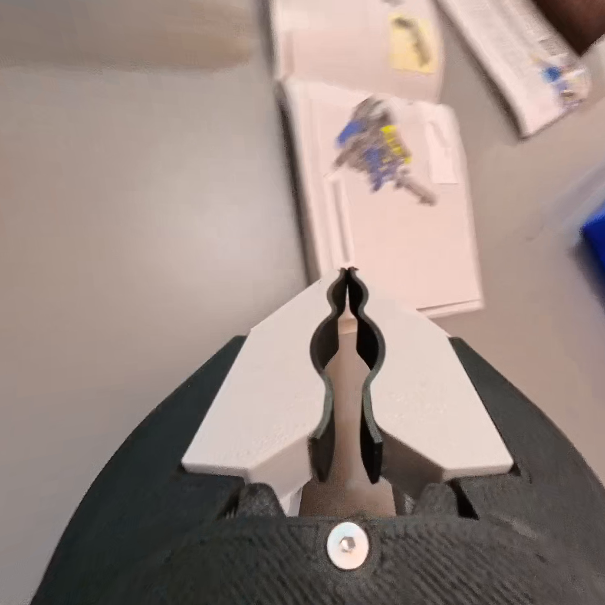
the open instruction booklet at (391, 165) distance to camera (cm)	18.3
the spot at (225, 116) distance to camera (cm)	17.2
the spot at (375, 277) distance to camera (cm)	17.0
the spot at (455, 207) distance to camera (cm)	19.1
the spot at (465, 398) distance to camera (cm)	7.3
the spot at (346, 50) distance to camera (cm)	18.8
